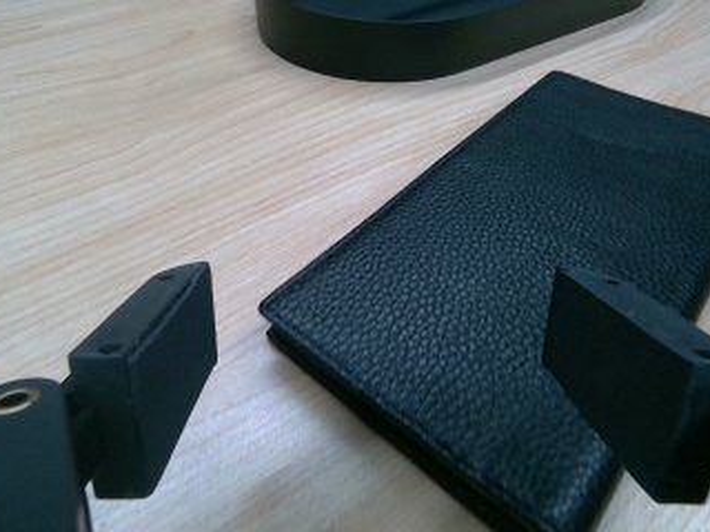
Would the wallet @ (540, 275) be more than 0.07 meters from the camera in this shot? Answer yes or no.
Yes
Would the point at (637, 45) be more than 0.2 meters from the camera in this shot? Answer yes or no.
Yes
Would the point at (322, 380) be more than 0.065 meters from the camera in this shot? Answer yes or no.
Yes
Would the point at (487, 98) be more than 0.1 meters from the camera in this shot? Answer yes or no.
Yes
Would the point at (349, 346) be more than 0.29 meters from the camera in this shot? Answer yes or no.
No
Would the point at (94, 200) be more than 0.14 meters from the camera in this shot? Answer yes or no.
Yes
